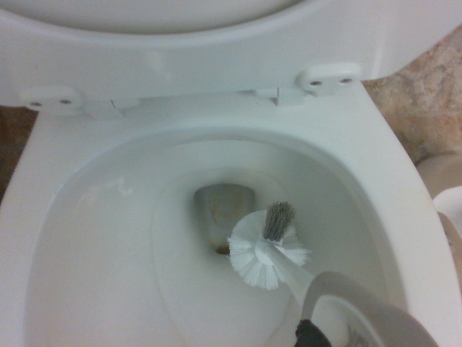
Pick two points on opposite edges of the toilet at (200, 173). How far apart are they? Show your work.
Real size ≈ 30.3 cm
Edges: (14, 173), (417, 173)
Apparent size = 417 − 14 = 403 px
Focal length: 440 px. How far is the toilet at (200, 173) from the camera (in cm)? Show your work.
Distance from the camera = focal length × real size / apparent size = 440 × 30.3 / 403 = 33.1 cm
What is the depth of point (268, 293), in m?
0.496
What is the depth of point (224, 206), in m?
0.608
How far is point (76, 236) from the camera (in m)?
0.388
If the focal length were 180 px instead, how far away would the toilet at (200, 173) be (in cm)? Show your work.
Distance from the camera = focal length × real size / apparent size = 180 × 30.3 / 403 = 13.5 cm
